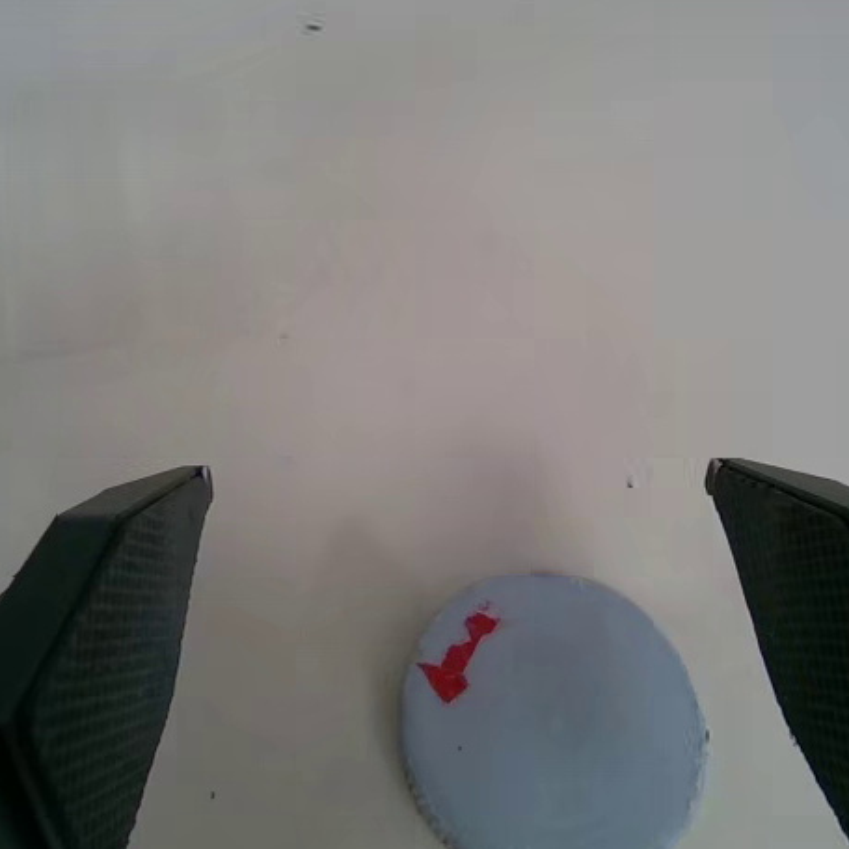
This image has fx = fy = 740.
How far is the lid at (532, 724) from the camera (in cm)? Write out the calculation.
Real size ~ 4.6 cm
Edges: (401, 724), (704, 724)
Size in the image = 704 - 401 = 303 px
Distance from the camera = focal length * real size / size in the image = 740 * 4.6 / 303 = 11.2 cm
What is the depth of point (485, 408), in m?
0.16
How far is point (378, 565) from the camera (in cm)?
13.1
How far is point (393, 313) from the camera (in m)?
0.17
